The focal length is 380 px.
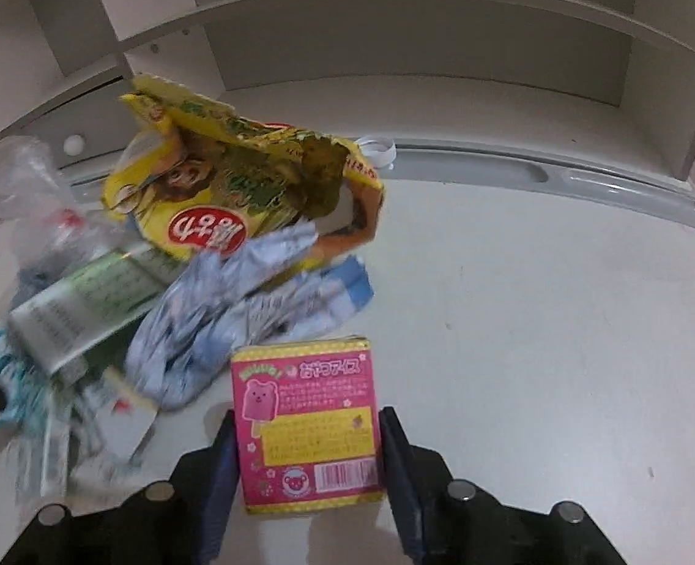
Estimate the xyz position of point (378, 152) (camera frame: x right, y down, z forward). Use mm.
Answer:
(21, -85, 236)

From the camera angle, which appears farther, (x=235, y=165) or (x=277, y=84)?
(x=277, y=84)

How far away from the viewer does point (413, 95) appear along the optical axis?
32.0cm

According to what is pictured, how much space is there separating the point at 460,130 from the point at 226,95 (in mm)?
291

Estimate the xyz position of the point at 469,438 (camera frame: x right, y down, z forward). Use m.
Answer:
(0.044, 0.053, 0.120)

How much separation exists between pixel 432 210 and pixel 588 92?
0.313 meters

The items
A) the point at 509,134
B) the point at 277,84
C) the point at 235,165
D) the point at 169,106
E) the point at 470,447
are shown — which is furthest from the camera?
the point at 277,84

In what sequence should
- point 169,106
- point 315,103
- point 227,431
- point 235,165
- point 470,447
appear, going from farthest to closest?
point 315,103, point 235,165, point 169,106, point 470,447, point 227,431

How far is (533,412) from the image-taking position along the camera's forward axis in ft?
0.403

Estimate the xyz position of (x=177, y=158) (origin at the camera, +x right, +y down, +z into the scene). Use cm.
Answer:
(-8.4, -6.5, 17.1)

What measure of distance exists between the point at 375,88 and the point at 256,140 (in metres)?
0.245

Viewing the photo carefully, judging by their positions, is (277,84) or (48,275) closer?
(48,275)

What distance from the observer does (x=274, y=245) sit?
137 millimetres

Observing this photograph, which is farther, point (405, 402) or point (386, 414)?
point (405, 402)

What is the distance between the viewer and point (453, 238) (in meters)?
0.187

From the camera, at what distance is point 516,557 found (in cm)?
5.6

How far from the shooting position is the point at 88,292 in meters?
0.135

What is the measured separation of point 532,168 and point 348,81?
9.31 inches

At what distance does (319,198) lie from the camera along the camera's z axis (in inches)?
6.45

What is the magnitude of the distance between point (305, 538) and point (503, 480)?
70 millimetres

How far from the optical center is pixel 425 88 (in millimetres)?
334

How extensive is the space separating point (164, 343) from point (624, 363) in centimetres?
18.9

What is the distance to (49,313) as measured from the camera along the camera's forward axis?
0.403 feet
